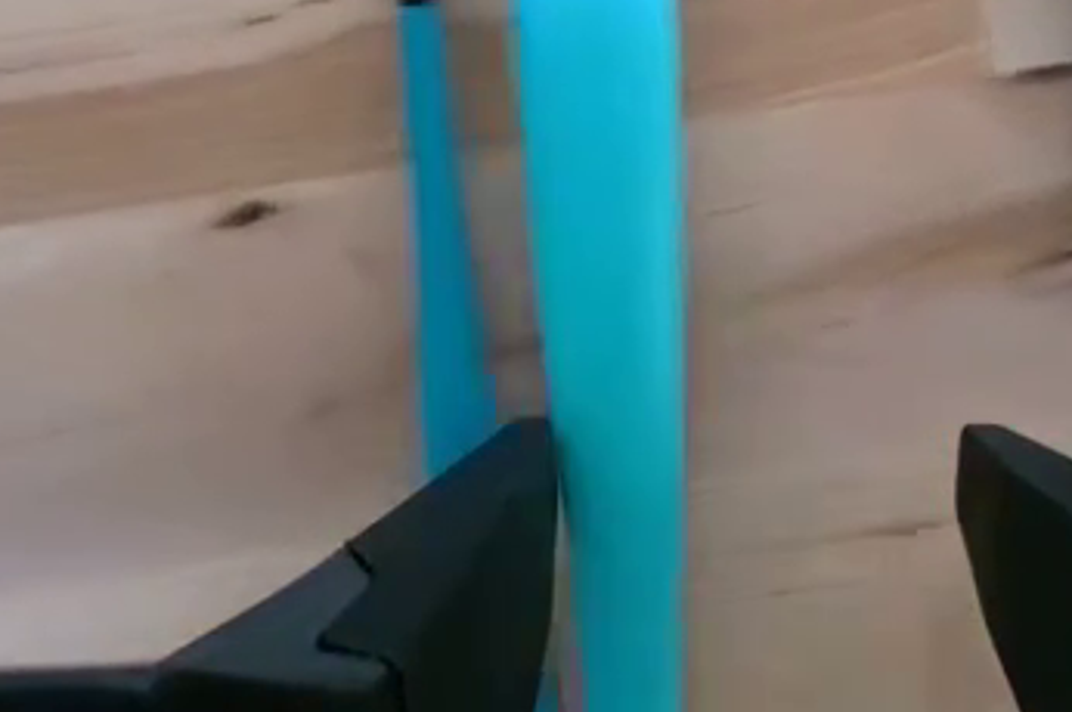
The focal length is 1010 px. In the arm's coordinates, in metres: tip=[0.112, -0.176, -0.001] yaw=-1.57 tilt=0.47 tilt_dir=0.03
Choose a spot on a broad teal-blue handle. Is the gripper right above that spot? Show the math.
Broad teal-blue handle: at (605, 400)
Where the gripper would land: (776, 449)
Error right in the picture ≈ -0.019 m
Error up in the picture ≈ 0.006 m
Picture right, in the arm's axes = (cos(yaw), sin(yaw)) = (cos(-1.57), sin(-1.57)) = (0.001, -1.000)
Picture up, in the arm's axes = (-sin(yaw), cos(yaw)) = (1.000, 0.001)
Move = error right × picture right + error up × picture up = -0.019 × (0.001, -1.000) + 0.006 × (1.000, 0.001) = (0.006, 0.019) m
New position = tip + move = (0.112, -0.176) + (0.006, 0.019) = (0.118, -0.157) m
Distance to move = √(0.006² + 0.019²) = 0.01992 m
Lined up (within 0.02 m)? 0.01992 < 0.02, so yes
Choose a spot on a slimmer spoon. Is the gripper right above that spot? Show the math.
Slimmer spoon: at (422, 41)
Where the gripper would land: (776, 449)
Error right in the picture ≈ -0.044 m
Error up in the picture ≈ 0.051 m
Picture right, in the arm's axes = (cos(yaw), sin(yaw)) = (cos(-1.57), sin(-1.57)) = (0.001, -1.000)
Picture up, in the arm's axes = (-sin(yaw), cos(yaw)) = (1.000, 0.001)
Move = error right × picture right + error up × picture up = -0.044 × (0.001, -1.000) + 0.051 × (1.000, 0.001) = (0.051, 0.044) m
New position = tip + move = (0.112, -0.176) + (0.051, 0.044) = (0.163, -0.132) m
Distance to move = √(0.051² + 0.044²) = 0.067 m
Lined up (within 0.02 m)? 0.067 ≥ 0.02, so no
